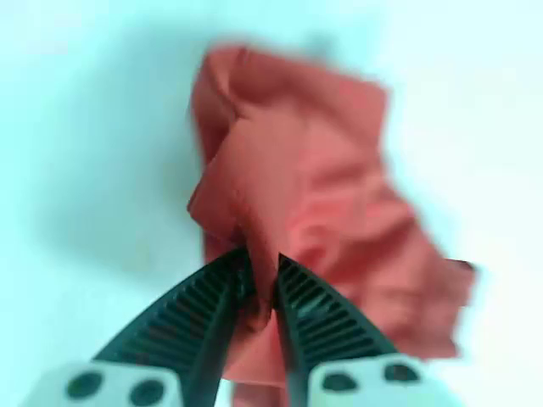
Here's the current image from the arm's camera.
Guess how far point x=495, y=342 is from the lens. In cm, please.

23.8

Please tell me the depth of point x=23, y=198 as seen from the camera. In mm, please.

188

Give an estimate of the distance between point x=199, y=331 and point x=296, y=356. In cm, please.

2.4

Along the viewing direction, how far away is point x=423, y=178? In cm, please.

21.1

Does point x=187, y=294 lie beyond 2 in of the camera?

yes

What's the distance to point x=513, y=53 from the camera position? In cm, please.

20.2

